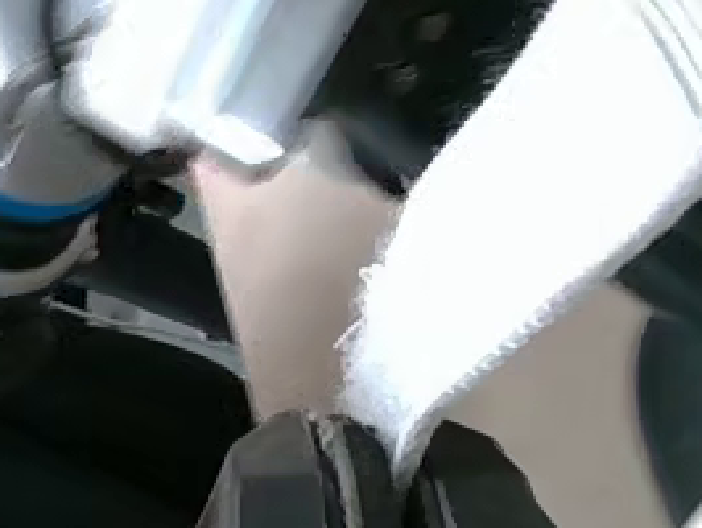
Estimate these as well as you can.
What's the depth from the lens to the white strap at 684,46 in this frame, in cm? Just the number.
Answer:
7
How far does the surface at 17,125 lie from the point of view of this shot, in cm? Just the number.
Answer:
26
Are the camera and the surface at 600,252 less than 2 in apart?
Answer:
No.
